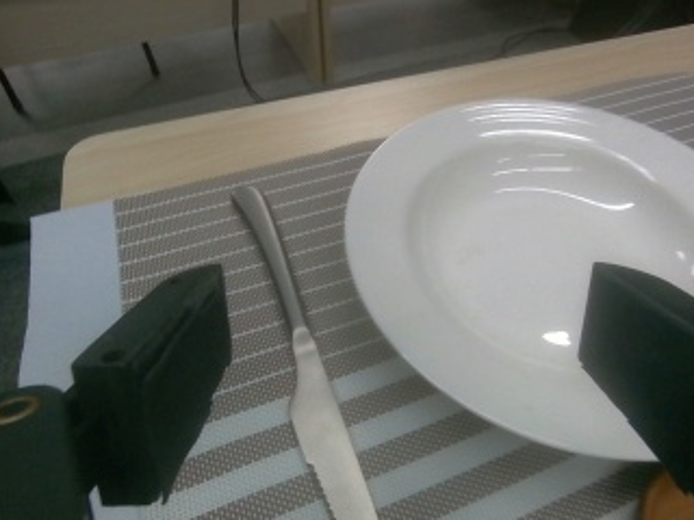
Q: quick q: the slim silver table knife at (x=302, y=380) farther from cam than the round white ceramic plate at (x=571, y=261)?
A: No.
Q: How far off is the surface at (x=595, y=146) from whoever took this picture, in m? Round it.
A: 0.27
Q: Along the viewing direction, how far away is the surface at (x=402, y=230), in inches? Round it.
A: 9
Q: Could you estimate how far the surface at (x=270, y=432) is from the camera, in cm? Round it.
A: 20
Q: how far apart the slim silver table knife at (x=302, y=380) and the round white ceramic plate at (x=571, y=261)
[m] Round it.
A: 0.15
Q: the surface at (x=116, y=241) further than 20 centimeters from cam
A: Yes.
